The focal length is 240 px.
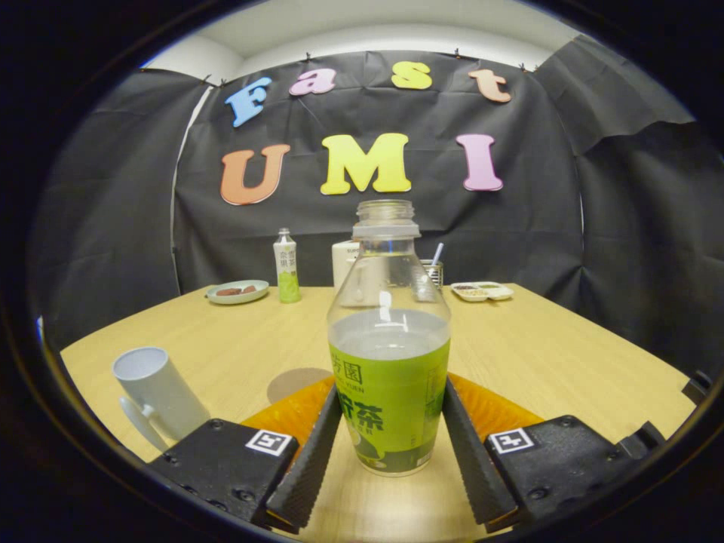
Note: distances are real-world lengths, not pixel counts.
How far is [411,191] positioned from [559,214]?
567 mm

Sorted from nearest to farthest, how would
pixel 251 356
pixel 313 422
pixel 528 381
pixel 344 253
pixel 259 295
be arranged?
pixel 313 422, pixel 528 381, pixel 251 356, pixel 344 253, pixel 259 295

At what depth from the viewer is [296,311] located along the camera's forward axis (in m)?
0.540

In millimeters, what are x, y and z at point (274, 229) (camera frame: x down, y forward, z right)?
(-176, 846, -327)

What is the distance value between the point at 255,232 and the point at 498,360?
887 millimetres

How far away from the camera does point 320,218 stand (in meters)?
0.824

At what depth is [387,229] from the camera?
0.368ft

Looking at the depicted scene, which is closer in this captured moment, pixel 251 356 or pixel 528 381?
pixel 528 381

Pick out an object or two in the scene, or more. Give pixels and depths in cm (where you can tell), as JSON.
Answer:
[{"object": "small tray", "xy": [481, 290], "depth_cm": 54.7}, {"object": "white container", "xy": [342, 260], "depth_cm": 52.8}, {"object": "cup", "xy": [157, 396]}, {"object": "plate", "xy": [237, 291]}, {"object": "coaster", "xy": [300, 383]}, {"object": "small bottle", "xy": [287, 266], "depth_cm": 60.2}]

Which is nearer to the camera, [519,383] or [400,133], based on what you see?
[519,383]

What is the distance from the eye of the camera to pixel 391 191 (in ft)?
2.585

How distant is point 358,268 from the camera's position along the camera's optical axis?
0.118m

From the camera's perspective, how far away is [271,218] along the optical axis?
842mm

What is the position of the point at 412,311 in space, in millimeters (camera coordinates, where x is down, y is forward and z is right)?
(20, 103, 22)

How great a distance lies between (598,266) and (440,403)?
3.018ft

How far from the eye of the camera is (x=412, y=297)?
0.348 ft

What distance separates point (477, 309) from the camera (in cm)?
46.8

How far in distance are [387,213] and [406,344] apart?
0.069m
